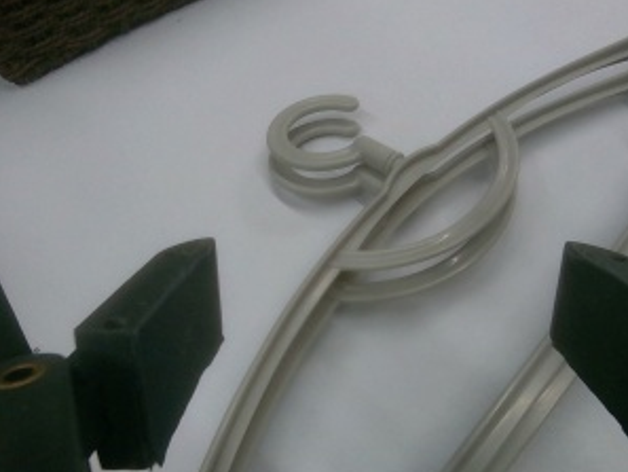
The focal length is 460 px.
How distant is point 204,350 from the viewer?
88 mm

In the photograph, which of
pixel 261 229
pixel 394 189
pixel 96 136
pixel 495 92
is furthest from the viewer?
pixel 96 136

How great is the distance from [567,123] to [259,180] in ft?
0.581

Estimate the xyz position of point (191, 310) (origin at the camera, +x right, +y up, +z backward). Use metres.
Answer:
(-0.022, -0.013, -0.084)

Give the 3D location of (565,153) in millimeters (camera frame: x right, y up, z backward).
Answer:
(136, 45, -239)

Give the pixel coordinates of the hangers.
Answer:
(447, 191)

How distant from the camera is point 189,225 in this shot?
0.250 metres

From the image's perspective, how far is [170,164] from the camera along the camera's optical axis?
0.912ft

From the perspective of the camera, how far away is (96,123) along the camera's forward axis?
1.010 feet

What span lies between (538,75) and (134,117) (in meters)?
0.258

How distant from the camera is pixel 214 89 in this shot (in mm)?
310

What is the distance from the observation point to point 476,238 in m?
0.199

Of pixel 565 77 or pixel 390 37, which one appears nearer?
pixel 565 77

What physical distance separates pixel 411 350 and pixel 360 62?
0.650ft

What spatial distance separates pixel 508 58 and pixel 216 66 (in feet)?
0.644

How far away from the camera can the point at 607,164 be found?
231 mm

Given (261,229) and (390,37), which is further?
(390,37)

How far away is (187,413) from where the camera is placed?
7.67 inches
